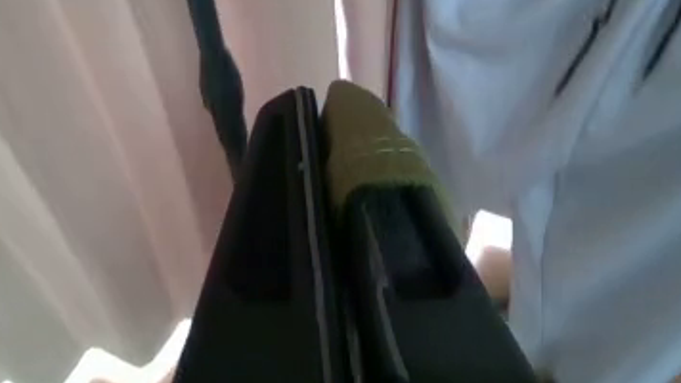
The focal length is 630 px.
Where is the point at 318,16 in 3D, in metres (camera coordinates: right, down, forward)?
(-0.026, -0.195, 0.683)

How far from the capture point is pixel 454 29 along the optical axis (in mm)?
670

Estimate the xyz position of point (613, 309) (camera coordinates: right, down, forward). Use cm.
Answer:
(28.6, 12.3, 71.3)

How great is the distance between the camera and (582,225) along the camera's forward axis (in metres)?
0.70

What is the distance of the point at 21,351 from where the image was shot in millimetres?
1038

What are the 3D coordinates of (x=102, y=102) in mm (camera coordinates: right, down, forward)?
(-280, -104, 703)

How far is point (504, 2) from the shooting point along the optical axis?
608mm

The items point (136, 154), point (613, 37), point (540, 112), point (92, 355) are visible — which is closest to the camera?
point (613, 37)

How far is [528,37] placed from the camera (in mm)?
601

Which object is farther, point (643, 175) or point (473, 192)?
point (473, 192)

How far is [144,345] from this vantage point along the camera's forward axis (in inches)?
45.62

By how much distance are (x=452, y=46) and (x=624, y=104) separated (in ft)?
0.67

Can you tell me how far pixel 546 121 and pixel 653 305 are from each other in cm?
20.1

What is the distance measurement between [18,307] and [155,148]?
1.378ft

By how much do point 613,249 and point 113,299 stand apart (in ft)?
2.35

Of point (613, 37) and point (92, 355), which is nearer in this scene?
point (613, 37)

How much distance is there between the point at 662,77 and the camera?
0.49 metres

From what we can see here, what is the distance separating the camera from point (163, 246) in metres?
0.98

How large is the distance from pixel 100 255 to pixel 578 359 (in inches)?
25.72

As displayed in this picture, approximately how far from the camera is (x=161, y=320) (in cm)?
114.3

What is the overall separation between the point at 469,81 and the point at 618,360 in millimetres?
343

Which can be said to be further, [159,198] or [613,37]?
[159,198]

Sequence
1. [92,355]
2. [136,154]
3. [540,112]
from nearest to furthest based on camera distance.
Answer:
[540,112] → [136,154] → [92,355]
